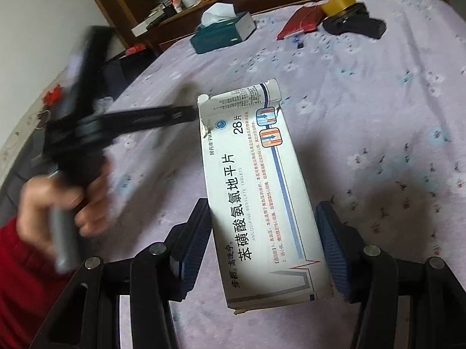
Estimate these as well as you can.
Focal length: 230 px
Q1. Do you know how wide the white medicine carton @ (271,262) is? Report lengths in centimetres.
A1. 4.9 centimetres

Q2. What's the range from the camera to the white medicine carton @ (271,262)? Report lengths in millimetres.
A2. 96 millimetres

